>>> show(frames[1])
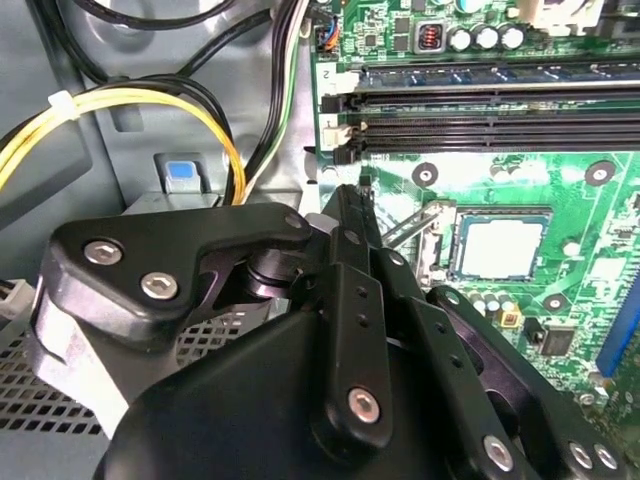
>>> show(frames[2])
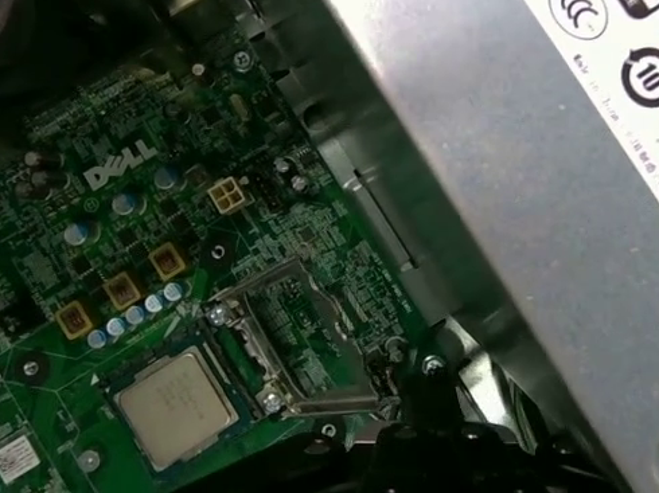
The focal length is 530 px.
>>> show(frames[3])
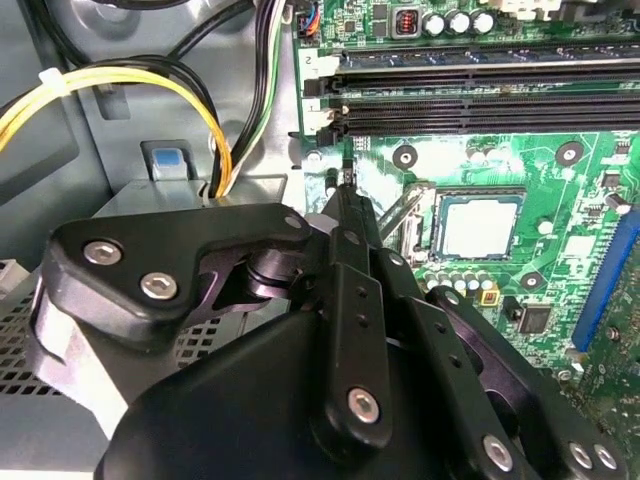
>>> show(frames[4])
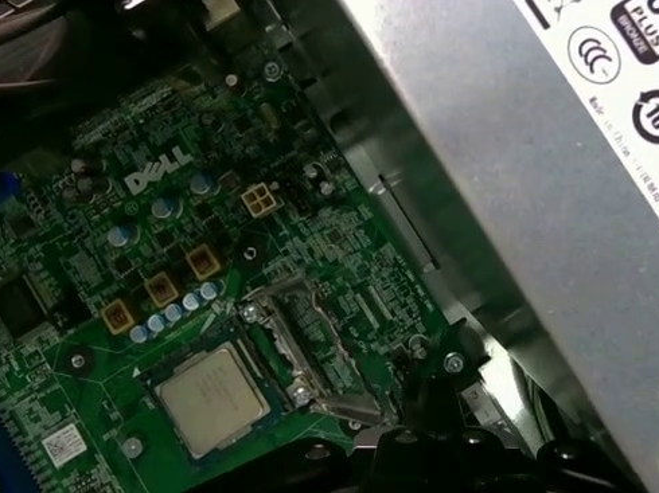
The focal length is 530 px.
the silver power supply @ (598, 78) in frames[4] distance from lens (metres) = 0.067
